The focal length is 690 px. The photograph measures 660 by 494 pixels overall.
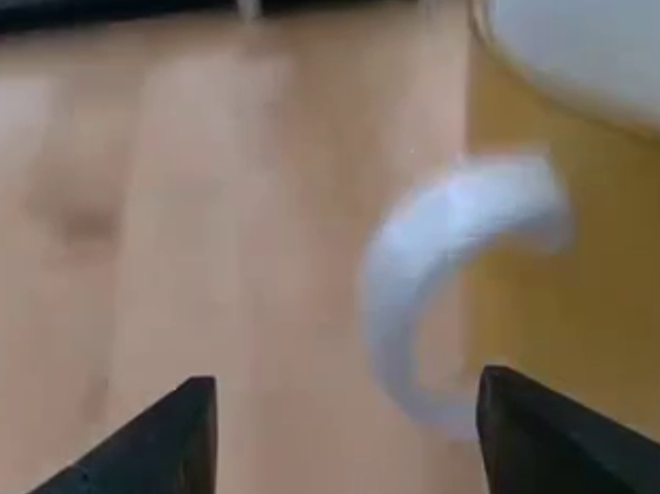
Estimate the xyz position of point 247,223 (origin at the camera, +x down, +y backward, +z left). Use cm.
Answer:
(-0.9, -27.2, 3.3)

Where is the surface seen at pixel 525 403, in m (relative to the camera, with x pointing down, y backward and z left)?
(0.021, -0.092, -0.026)

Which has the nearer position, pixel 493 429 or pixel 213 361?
pixel 493 429

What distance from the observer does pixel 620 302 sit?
13.1cm

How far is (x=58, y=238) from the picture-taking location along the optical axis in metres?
0.270

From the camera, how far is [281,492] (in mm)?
184

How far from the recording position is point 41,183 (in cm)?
29.9

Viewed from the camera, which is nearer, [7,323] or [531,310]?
[531,310]

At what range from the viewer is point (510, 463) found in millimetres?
92

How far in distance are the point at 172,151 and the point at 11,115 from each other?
0.100m

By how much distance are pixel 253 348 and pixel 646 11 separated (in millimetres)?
143

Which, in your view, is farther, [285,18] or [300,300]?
[285,18]

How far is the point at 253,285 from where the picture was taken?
9.69 inches

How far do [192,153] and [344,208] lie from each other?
3.20 inches

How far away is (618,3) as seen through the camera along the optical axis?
0.509 feet

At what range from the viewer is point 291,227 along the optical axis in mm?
268

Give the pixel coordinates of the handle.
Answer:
[446, 297]
